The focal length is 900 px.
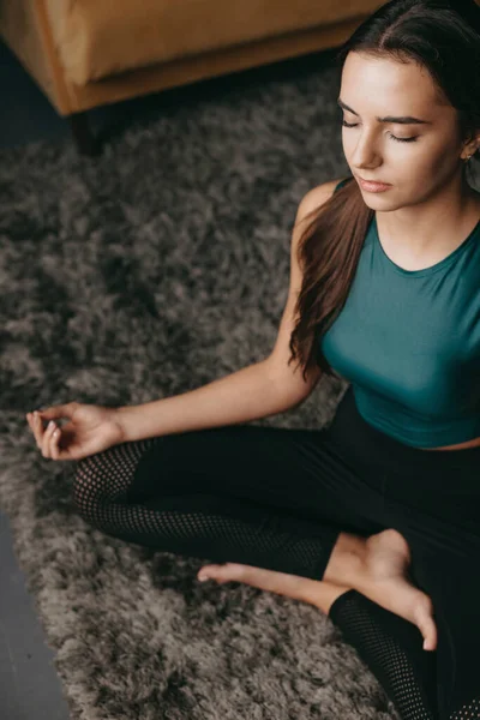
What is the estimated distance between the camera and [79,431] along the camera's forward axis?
129 cm

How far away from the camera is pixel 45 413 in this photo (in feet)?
4.13

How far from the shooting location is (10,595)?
143 cm

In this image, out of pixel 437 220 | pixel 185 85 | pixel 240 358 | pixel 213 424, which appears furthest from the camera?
pixel 185 85

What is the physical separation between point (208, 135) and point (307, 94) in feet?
1.08

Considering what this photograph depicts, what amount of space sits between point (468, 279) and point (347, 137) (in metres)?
0.23

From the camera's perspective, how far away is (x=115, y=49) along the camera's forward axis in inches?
79.4

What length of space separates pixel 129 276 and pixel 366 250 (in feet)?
2.94

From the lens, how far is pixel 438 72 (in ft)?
2.92

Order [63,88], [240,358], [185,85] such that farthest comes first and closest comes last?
[185,85], [63,88], [240,358]

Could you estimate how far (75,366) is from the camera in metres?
1.74

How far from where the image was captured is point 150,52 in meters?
2.06

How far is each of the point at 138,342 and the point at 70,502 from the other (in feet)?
1.29

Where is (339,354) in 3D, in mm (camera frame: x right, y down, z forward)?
(130, -7, 1185)

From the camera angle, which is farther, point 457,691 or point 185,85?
point 185,85

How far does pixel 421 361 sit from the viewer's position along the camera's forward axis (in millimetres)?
1100

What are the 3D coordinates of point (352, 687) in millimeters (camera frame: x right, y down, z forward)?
(158, 460, 1266)

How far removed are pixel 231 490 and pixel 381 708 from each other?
1.20ft

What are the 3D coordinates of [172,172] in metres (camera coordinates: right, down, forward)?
(-0.17, -0.46, 2.21)

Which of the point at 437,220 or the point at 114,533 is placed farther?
the point at 114,533

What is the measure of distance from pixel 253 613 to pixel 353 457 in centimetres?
29

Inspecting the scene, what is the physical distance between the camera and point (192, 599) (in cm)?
139

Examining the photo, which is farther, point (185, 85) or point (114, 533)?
point (185, 85)
